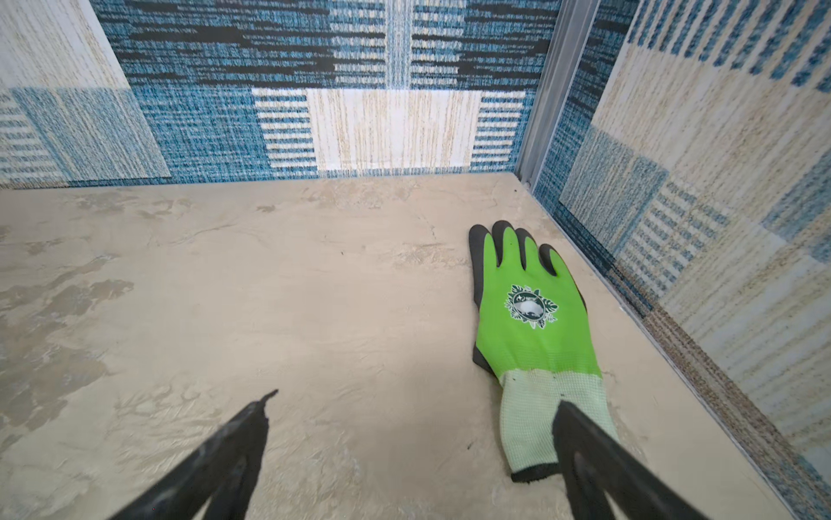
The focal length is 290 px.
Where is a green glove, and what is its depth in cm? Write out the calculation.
Position in the image: (532, 347)
Edge pixels: (474, 360), (589, 332)
Size in pixels = √((589 - 474)² + (360 - 332)²) = 118 px
Real size ≈ 10.1 cm
Depth = focal length × real size / size in pixels = 290 × 10.1 / 118 = 24.8 cm
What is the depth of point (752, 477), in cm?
19.5
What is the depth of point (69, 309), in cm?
25.5
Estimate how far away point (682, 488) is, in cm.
18.8
